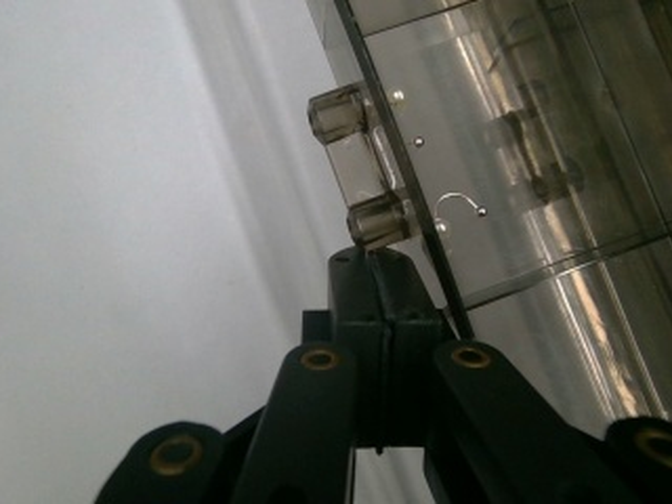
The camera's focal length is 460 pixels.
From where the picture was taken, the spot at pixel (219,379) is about 13.9 cm away.
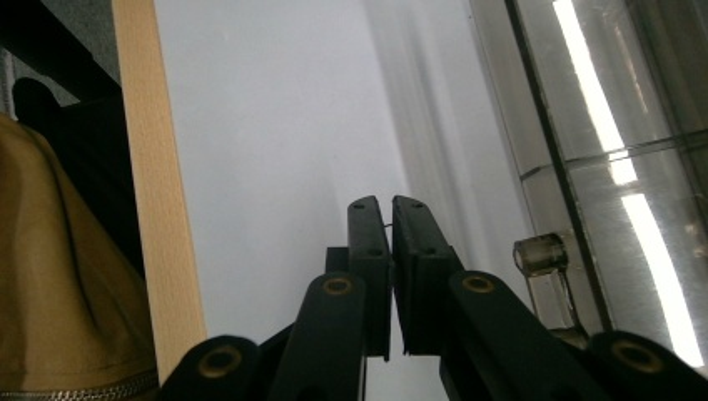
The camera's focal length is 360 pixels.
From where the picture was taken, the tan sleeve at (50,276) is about 18.4 cm away.
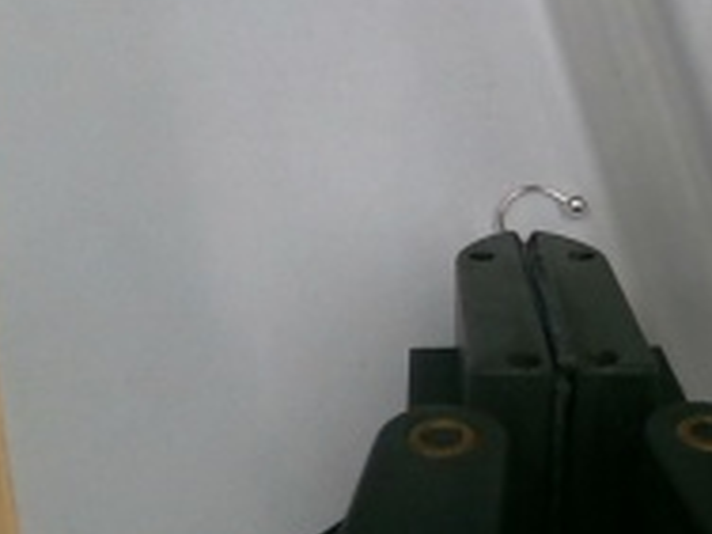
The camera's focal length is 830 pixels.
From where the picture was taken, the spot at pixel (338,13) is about 12.9 cm away.
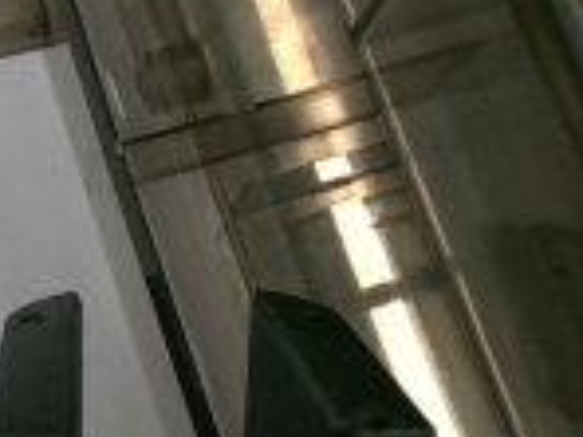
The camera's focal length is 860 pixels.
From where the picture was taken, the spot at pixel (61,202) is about 16.2 cm away.
